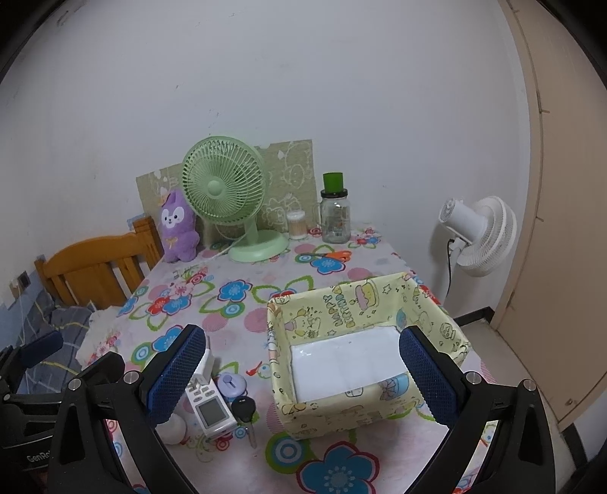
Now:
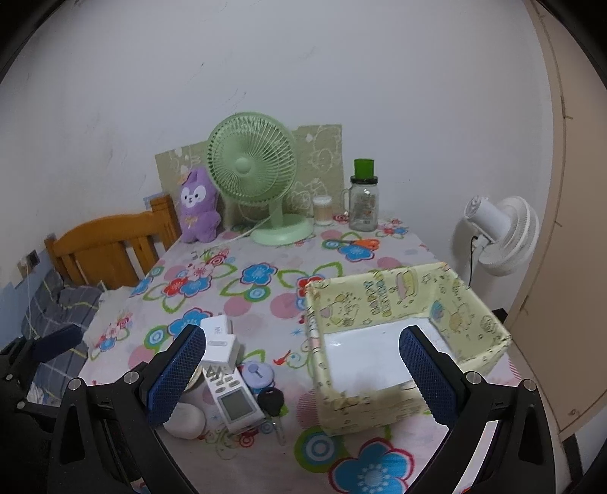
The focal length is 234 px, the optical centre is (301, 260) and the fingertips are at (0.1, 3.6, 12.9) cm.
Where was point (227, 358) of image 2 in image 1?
[202, 370]
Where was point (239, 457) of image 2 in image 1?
[217, 459]
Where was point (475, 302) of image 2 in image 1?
[434, 310]
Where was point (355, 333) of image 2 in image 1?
[321, 344]
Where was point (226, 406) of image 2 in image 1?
[203, 413]
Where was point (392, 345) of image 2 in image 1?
[359, 354]
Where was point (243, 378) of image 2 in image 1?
[218, 388]
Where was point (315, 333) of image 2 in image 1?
[271, 346]
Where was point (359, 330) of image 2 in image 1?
[324, 341]
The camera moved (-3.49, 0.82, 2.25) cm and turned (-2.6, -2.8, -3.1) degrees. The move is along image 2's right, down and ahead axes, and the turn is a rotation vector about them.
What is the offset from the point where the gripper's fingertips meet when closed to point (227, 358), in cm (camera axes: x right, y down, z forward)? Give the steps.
In image 1: (202, 370)
Lens distortion: too large to triangulate
Depth ~ 24.5 cm
Right of the camera ~ -8.6 cm
Down from the camera ~ 11.4 cm
Offset = (right, down, depth) - fingertips = (-8.6, 11.4, 24.5) - (0.1, 3.6, 12.9) = (-8.7, 7.8, 11.6) cm
Would the fingertips close on that exact spot? no
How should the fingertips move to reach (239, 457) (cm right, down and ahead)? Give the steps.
In image 1: (217, 459)
Lens distortion: too large to triangulate
Depth ~ 17.5 cm
Right of the camera ~ -6.5 cm
Down from the camera ~ 20.8 cm
Offset = (right, down, depth) - fingertips = (-6.5, 20.8, 17.5) - (0.1, 3.6, 12.9) = (-6.6, 17.2, 4.6) cm
Would the fingertips close on that exact spot? no
